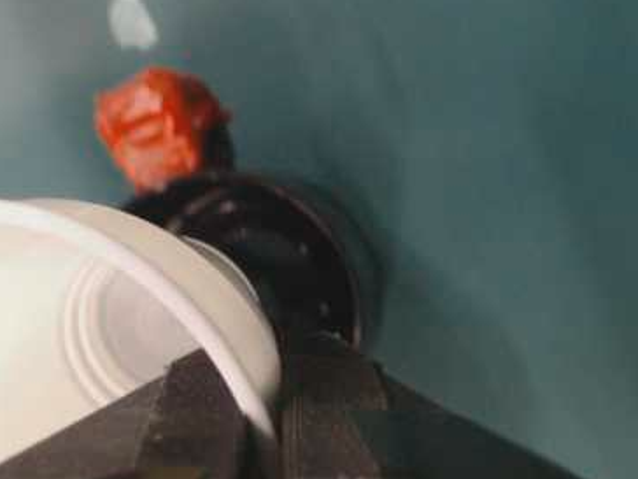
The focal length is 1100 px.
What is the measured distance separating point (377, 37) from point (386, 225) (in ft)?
0.177

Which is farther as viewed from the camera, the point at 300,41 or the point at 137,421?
the point at 300,41

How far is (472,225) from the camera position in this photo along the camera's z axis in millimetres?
321

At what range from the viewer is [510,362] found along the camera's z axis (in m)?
0.321

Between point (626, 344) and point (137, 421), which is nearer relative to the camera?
point (137, 421)

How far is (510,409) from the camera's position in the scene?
322 millimetres

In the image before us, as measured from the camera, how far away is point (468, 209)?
32.1cm

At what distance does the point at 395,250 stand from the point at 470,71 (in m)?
0.055

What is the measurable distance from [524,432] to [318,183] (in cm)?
9.6

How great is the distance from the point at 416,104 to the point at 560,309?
0.072 metres

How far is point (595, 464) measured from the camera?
31.9cm

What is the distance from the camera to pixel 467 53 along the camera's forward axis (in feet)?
1.046

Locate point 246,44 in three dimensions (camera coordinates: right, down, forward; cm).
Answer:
(-2.1, -5.7, 32.8)

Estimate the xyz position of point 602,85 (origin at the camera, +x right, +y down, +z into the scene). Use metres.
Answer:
(0.080, -0.043, 0.313)

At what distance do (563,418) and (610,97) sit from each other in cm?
9.3

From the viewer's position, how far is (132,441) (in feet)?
0.263

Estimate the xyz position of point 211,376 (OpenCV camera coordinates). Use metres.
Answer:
(-0.010, 0.013, 0.101)

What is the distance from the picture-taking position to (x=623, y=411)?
31.7 cm

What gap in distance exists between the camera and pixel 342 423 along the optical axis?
0.086 metres

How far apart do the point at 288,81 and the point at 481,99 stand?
2.21 inches
